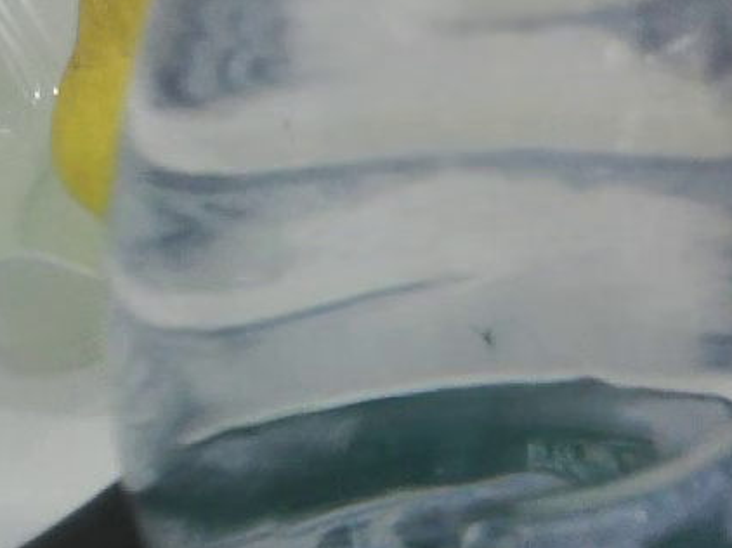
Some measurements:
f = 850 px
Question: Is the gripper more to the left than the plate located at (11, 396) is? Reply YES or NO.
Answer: NO.

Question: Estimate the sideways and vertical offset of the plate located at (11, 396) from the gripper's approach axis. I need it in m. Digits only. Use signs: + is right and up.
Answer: (-0.115, -0.043)

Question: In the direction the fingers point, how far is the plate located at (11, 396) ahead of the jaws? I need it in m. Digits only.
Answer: 0.080

